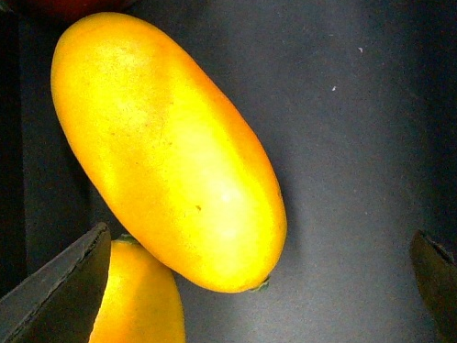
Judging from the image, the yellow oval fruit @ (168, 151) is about 111 mm long.
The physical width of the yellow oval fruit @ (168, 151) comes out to 55 mm.
